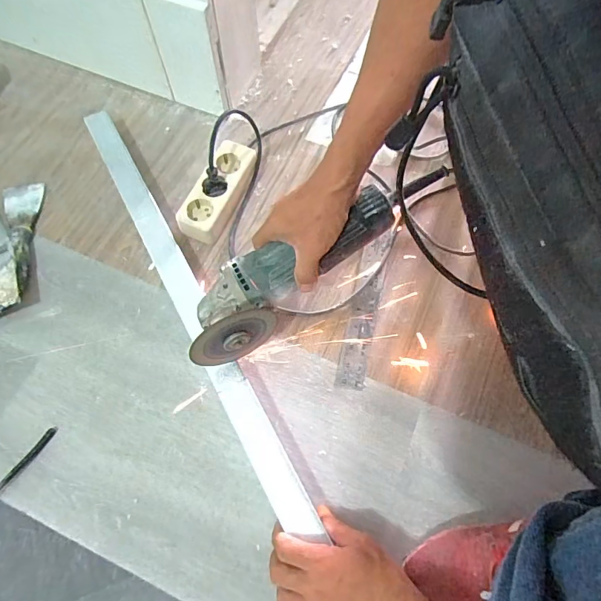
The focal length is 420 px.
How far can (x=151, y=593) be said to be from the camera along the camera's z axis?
44.1 cm

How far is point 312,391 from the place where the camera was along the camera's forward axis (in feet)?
1.738

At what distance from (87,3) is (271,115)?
29.3 cm

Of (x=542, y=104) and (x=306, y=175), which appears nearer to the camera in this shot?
(x=542, y=104)

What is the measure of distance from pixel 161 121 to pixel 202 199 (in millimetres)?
192

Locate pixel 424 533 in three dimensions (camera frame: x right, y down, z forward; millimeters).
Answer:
(136, 256, 467)

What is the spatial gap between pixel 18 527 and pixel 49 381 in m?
0.159

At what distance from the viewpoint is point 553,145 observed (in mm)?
159

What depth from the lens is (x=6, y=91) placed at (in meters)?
0.698

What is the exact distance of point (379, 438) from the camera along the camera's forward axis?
0.509 m

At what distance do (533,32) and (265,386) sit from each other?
44.4 centimetres

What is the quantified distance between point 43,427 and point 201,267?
27.2 centimetres

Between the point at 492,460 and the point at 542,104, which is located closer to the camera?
the point at 542,104

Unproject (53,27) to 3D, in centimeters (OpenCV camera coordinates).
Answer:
(-38.6, -42.8, 66.5)

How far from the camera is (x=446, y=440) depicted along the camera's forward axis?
507 millimetres

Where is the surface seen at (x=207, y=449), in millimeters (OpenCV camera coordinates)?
(-110, 175, 500)

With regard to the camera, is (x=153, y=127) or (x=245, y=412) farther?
(x=153, y=127)

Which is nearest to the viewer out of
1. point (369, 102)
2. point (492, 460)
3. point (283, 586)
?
point (369, 102)

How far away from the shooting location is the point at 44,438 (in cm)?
49.4

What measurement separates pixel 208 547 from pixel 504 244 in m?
0.445

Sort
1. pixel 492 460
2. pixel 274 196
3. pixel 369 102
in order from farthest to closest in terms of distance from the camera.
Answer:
pixel 274 196, pixel 492 460, pixel 369 102

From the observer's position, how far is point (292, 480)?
1.503ft

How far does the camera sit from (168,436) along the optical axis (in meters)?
0.504
